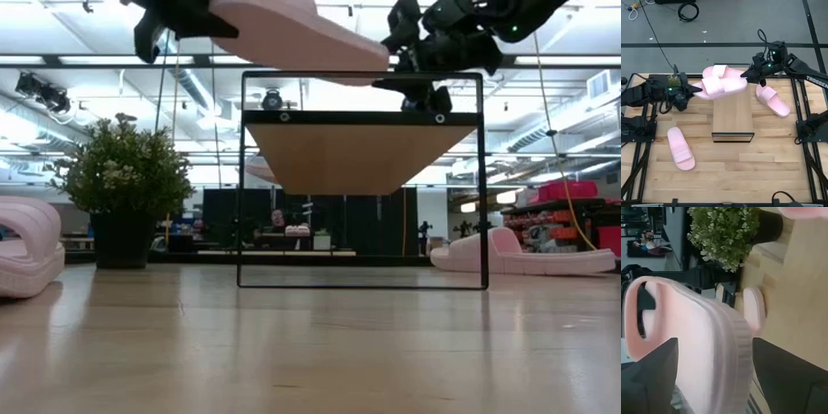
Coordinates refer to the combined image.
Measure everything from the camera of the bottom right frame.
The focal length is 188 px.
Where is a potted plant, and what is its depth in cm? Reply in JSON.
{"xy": [725, 230], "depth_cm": 37.4}
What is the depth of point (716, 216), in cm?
36.8
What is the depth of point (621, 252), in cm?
537.6
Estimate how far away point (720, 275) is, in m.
0.671
